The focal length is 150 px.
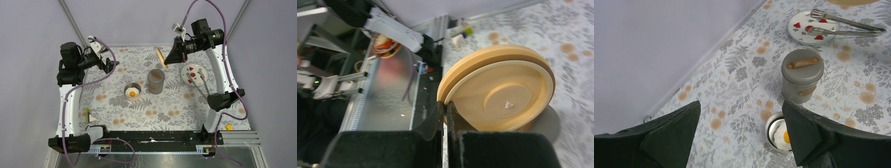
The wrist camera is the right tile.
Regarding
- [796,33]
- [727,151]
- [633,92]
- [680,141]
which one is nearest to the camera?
[680,141]

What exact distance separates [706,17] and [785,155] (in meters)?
0.583

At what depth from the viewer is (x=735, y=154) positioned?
48.2 centimetres

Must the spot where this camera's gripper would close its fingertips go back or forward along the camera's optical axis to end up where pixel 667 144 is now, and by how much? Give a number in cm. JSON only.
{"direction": "back", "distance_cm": 6.2}

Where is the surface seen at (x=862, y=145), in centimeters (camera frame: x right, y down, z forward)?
(4.0, 2.0, 5.0)

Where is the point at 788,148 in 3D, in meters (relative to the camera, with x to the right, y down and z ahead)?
(0.131, 0.182, 0.432)

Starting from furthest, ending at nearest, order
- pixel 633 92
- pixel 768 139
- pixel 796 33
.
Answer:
pixel 796 33
pixel 633 92
pixel 768 139

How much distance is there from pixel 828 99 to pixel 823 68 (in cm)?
16.8

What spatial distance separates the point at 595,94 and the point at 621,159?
0.562m

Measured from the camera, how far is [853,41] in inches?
22.82

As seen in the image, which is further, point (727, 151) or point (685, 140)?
point (727, 151)

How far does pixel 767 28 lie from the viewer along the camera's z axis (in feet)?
2.323

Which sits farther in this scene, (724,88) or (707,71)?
(707,71)

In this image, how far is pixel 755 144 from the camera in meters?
0.482

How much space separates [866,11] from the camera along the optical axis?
0.632 m

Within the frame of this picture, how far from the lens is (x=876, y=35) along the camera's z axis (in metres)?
0.571

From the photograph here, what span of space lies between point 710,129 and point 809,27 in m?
0.586

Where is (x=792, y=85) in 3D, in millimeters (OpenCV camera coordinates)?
(133, -2, 411)

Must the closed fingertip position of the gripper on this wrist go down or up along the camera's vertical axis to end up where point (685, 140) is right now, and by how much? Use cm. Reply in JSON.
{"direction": "down", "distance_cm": 2.3}

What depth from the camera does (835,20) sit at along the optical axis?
2.019ft

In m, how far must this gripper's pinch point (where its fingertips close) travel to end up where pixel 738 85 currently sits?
0.450

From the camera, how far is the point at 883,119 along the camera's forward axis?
1.439 ft

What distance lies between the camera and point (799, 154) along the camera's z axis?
0.105 metres

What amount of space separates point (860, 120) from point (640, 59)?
72.5cm

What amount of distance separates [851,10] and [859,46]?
20.2cm

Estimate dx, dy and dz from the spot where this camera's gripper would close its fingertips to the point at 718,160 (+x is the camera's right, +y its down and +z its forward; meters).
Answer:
(-0.077, 0.224, 0.334)
